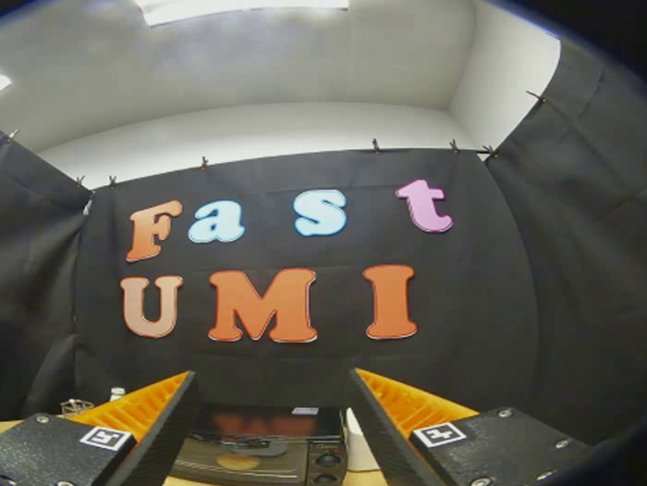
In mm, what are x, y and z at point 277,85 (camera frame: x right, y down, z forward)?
(-323, -1868, 2221)

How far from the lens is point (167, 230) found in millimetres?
971

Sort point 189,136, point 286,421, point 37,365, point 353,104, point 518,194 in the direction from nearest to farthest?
point 286,421 → point 37,365 → point 518,194 → point 189,136 → point 353,104

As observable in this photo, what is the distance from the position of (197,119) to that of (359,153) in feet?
6.353

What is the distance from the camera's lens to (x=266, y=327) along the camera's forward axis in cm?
77.1

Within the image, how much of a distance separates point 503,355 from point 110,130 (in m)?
3.561

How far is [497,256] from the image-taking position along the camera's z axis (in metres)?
0.869

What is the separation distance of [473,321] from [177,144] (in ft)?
8.081

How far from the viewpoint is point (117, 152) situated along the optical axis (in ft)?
6.724

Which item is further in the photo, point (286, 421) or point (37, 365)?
point (37, 365)

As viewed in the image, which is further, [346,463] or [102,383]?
[102,383]

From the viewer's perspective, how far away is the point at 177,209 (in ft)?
3.342

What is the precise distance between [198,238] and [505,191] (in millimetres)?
1207

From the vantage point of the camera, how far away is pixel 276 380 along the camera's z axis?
69.6 cm

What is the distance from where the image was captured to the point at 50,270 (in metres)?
0.776

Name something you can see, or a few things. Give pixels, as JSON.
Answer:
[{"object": "black toaster oven", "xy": [262, 448]}, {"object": "small white bottle", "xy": [118, 393]}]

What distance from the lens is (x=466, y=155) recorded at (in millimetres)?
1151

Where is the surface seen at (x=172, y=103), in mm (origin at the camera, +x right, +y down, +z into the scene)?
(-1268, -1739, 2139)
